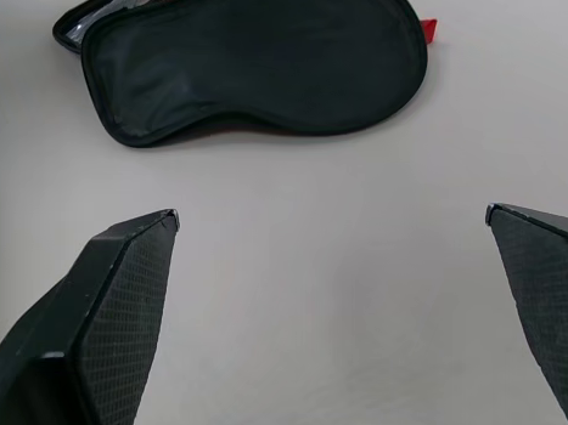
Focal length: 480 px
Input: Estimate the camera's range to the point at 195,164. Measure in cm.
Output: 32.8
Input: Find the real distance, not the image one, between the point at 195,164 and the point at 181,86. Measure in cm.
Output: 6.4
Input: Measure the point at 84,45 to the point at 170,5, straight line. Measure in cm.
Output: 7.5
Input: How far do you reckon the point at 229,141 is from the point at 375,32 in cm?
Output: 15.9
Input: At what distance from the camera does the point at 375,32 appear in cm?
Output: 38.8
